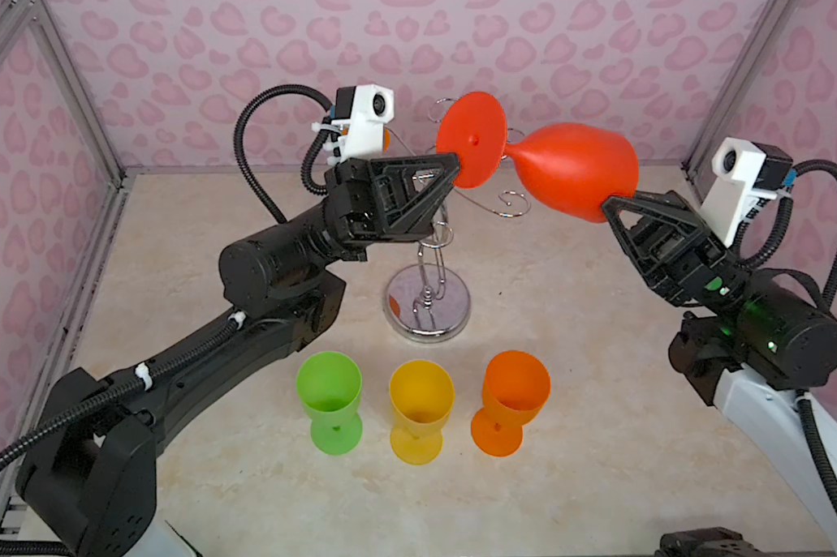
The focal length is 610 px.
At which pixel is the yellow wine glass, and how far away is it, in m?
(422, 394), 0.813 m
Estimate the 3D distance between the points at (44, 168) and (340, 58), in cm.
54.0
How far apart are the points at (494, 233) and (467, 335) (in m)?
0.22
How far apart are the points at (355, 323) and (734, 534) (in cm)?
57.3
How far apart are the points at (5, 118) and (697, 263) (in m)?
0.96
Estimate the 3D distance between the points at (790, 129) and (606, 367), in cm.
50.0
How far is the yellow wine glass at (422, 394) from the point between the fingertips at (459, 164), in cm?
43.2
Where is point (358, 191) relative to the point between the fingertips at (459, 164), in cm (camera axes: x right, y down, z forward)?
-8.1, 2.1, 2.4
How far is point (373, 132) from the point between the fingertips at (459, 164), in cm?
9.2
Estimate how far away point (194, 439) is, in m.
0.88
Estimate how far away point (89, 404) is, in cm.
48.3
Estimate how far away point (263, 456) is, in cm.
87.2
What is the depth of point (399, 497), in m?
0.83
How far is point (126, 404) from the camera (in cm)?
45.3
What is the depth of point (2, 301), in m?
0.93
